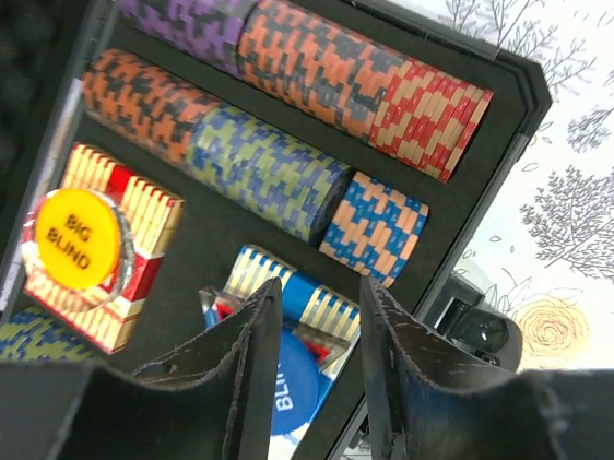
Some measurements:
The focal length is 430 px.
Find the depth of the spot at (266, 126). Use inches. 7.5in.
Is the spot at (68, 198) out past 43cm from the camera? No.
